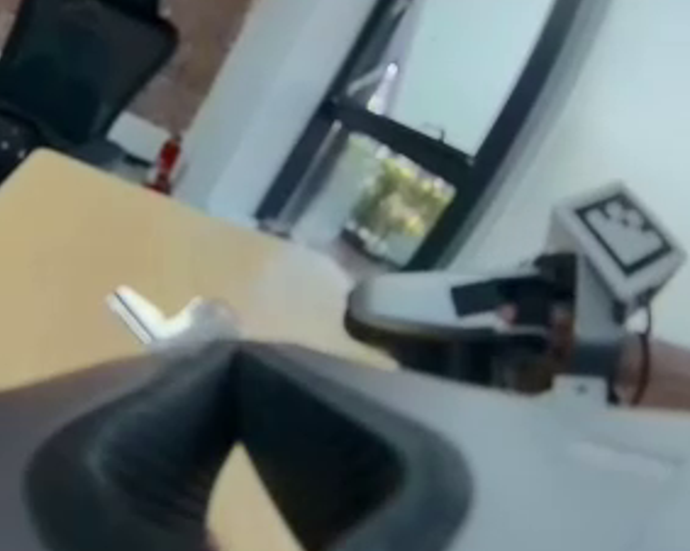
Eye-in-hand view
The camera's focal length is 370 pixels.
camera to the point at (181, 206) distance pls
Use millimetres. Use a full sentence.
From the lens, the point at (181, 206) is about 595 mm away.

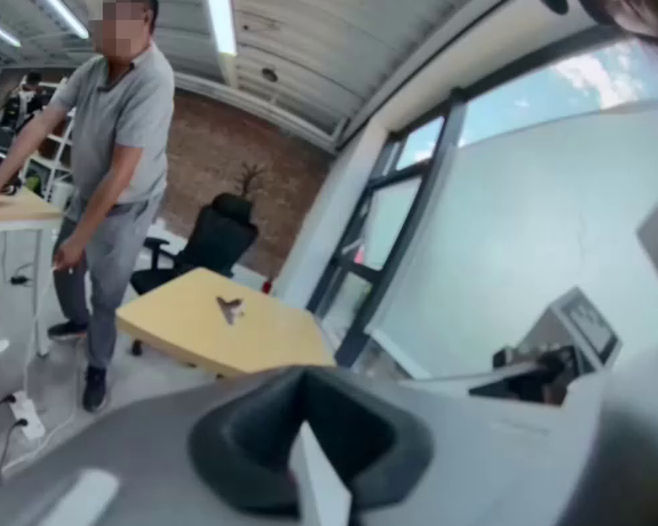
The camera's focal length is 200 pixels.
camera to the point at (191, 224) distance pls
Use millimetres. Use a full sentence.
From the lens, the point at (191, 224) is about 2555 mm away.

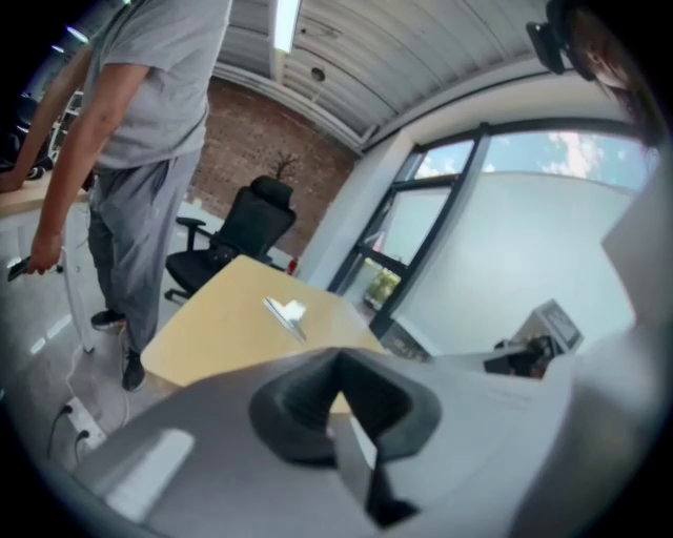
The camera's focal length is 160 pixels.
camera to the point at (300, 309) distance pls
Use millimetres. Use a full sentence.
From the lens, the point at (300, 309) is about 451 mm away.

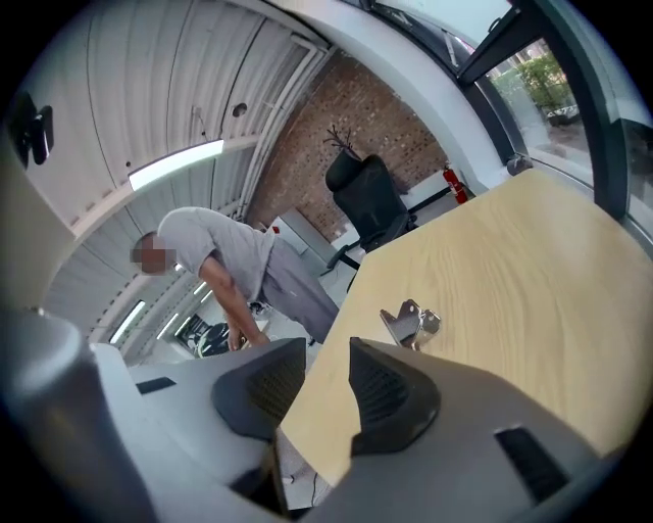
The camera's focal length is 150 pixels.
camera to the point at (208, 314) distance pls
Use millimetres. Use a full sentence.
From the lens, the point at (208, 314) is about 3905 mm away.

